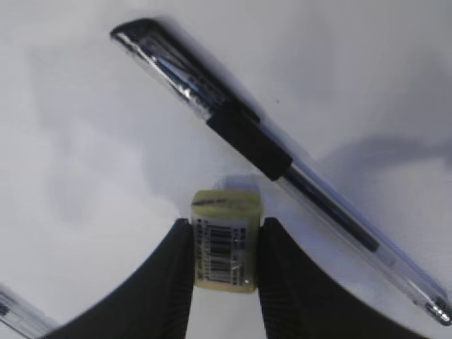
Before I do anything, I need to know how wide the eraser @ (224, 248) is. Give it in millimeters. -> 19 mm
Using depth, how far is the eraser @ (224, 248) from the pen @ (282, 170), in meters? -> 0.032 m
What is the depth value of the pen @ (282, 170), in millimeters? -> 115 mm
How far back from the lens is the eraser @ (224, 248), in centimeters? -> 10.7 cm
